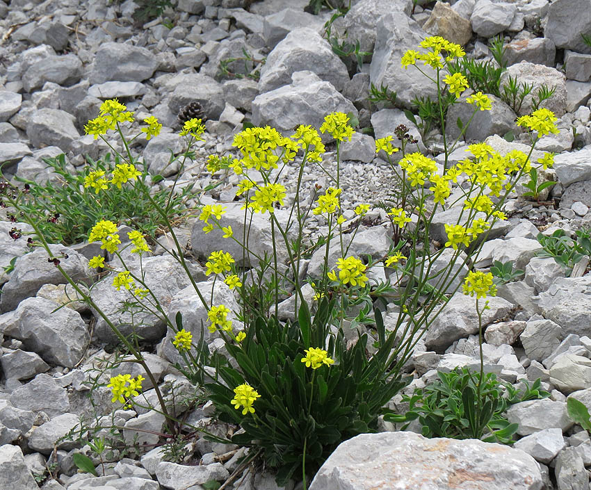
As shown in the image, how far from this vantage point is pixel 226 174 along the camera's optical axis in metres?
4.86

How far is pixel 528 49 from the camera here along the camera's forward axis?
493 centimetres

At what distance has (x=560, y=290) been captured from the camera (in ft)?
9.82

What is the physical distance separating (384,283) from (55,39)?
5.06 m

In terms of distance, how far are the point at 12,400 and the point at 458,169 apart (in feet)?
7.71

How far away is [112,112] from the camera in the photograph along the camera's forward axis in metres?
2.46

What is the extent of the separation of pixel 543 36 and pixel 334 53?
1706mm

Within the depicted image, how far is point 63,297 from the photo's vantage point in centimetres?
367

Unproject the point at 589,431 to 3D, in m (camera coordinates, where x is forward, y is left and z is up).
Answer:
(2.38, -1.10, -0.70)

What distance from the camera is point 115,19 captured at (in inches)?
275

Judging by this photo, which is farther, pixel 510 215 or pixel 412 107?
pixel 412 107

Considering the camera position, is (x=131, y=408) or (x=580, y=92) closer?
(x=131, y=408)

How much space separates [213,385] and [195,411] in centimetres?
47

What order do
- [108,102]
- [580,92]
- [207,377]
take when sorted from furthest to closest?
1. [580,92]
2. [207,377]
3. [108,102]

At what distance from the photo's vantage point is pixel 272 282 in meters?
3.22

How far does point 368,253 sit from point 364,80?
2130mm

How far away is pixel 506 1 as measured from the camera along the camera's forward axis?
5.43 metres

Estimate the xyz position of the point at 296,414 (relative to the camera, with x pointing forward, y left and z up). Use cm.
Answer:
(255, 0, -68)

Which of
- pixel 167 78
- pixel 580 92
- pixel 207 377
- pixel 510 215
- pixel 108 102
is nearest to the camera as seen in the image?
pixel 108 102

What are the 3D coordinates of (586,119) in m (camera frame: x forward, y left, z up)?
(4.43, -2.03, 0.88)

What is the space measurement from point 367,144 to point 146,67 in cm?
264

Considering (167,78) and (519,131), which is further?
(167,78)

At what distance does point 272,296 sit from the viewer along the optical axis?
11.1ft
